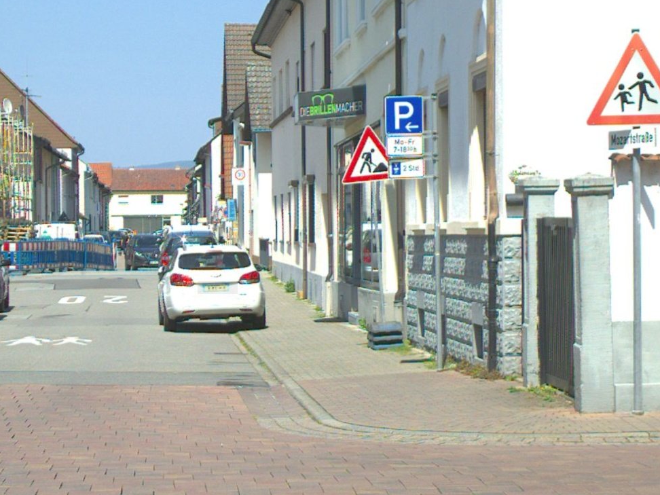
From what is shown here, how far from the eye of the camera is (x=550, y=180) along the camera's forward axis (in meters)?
21.4

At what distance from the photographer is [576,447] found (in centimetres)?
1686

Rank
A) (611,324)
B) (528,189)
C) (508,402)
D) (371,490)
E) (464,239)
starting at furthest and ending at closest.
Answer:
(464,239), (528,189), (508,402), (611,324), (371,490)

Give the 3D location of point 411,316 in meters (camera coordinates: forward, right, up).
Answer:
(34.61, 1.22, -1.02)

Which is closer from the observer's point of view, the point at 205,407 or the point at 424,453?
the point at 424,453

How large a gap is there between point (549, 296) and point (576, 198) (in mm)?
1664

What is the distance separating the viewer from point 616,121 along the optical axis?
18.7m

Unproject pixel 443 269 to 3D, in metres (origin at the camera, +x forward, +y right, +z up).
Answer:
(29.36, 1.42, -0.27)

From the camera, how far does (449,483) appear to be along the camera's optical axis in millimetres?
13625

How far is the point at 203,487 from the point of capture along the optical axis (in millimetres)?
13479

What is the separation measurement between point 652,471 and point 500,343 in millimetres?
10290

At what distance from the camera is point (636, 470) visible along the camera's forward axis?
48.1ft

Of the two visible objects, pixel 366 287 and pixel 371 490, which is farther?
pixel 366 287

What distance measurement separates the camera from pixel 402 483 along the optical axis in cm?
1361

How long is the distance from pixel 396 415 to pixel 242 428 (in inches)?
63.7

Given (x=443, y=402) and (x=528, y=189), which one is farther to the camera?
(x=528, y=189)

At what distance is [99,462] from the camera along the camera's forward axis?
50.6 ft

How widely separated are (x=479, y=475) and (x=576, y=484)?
2.23 ft

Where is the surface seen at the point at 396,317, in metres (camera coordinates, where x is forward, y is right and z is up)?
(36.01, 1.02, -1.07)

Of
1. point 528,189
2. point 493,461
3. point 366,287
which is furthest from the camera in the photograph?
point 366,287

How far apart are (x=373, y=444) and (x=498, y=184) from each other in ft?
27.7

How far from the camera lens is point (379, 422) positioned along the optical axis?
18.6 m

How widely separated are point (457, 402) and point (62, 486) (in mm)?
7446
